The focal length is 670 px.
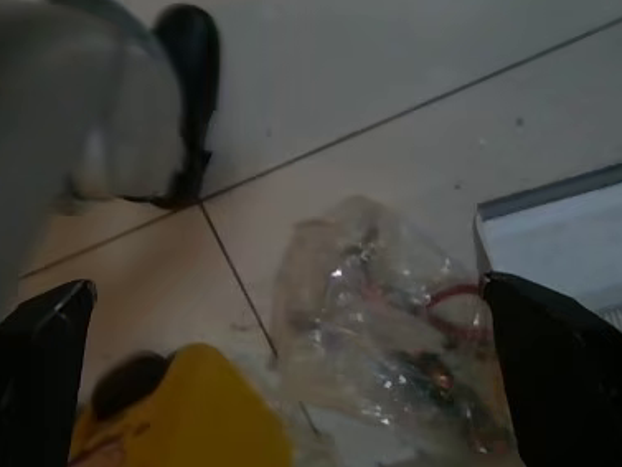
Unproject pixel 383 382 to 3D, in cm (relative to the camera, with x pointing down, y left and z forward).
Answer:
(13.9, -6.6, 65.6)

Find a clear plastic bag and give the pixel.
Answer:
[385,320]

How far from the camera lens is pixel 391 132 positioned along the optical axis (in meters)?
0.622

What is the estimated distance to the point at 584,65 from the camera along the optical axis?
2.000ft

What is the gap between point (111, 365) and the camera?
2.279ft

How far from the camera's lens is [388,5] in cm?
59.6

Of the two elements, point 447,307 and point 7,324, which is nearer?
point 7,324

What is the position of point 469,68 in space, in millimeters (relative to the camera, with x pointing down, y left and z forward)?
(-149, -141, 611)

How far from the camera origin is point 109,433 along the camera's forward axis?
1.888 ft

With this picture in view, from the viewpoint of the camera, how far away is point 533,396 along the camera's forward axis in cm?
10.4

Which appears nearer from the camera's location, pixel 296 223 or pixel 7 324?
pixel 7 324

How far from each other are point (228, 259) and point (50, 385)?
56.2 cm

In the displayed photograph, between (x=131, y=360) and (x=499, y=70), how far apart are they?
45.7 cm

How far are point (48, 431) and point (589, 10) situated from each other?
0.618 meters

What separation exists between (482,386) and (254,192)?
0.275 m

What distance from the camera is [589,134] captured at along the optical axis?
62.1 cm

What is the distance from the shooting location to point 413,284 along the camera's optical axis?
2.088 feet

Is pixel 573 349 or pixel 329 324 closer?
pixel 573 349
